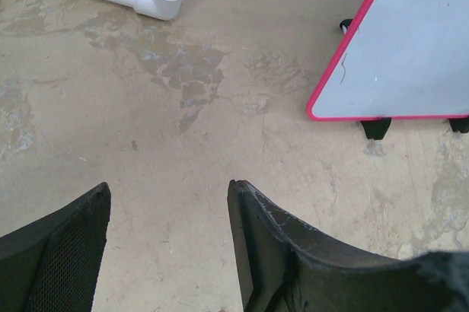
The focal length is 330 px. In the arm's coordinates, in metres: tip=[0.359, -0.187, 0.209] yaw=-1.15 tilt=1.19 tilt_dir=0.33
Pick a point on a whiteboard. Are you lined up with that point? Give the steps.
Whiteboard: at (419, 66)
Spot straight below the gripper: (142, 219)
Offset right in the image: about 0.277 m
Offset up in the image: about 0.153 m
Image right, in the arm's axes = (cos(yaw), sin(yaw)) = (cos(-1.15), sin(-1.15)) = (0.408, -0.913)
Image up, in the arm's axes = (-sin(yaw), cos(yaw)) = (0.913, 0.408)
Move = offset right * image right + offset up * image up = 0.277 * (0.408, -0.913) + 0.153 * (0.913, 0.408) = (0.253, -0.190) m
Goal = tip + move = (0.359, -0.187) + (0.253, -0.190) = (0.612, -0.377) m
Distance to move = sqrt(0.253^2 + (-0.190)^2) = 0.316 m
Lined up (within 0.02 m)? 0.316 >= 0.02, so no
